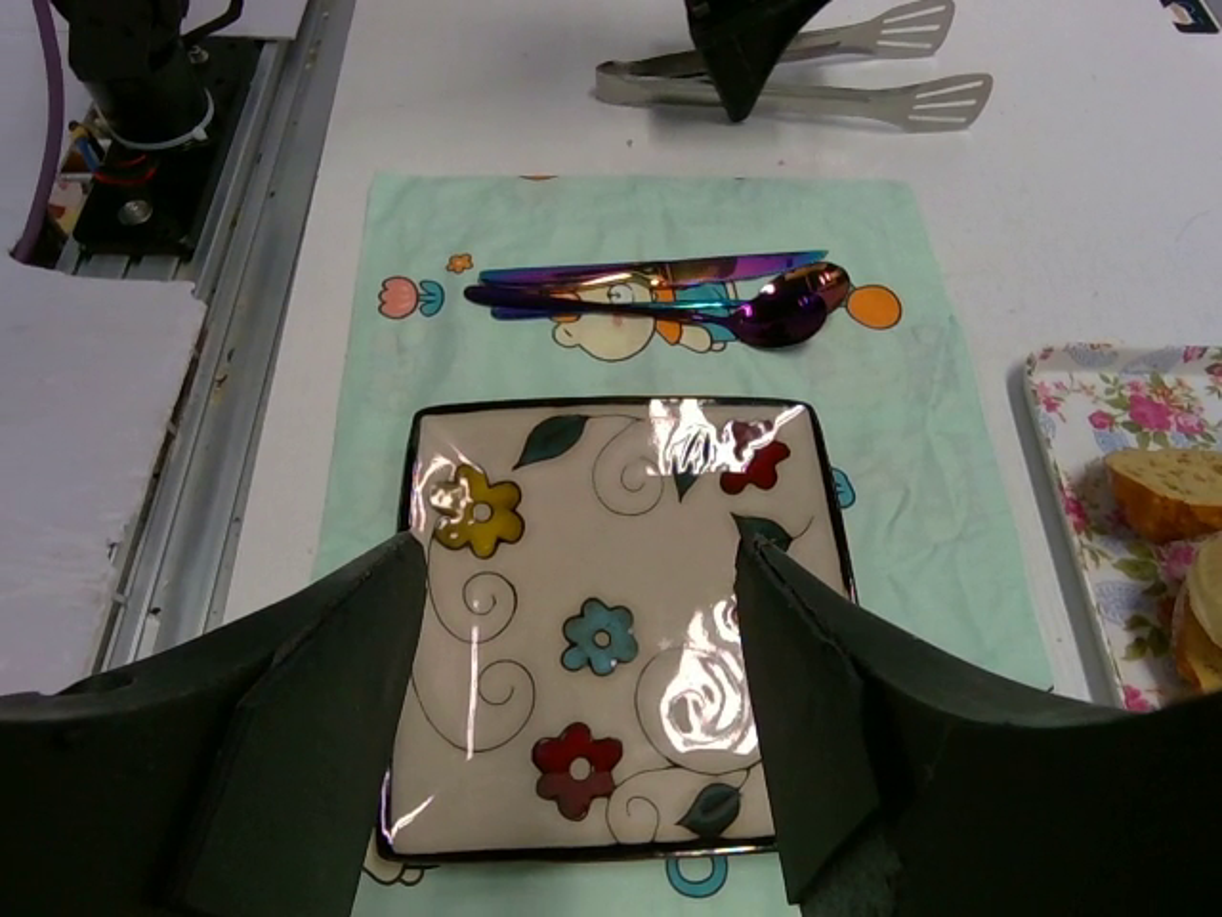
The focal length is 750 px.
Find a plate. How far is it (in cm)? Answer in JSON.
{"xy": [602, 407], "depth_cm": 39.1}
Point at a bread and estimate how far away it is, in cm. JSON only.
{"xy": [1165, 488], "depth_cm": 35.4}
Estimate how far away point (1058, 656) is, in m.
0.358
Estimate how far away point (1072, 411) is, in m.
0.422
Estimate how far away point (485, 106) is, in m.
0.526
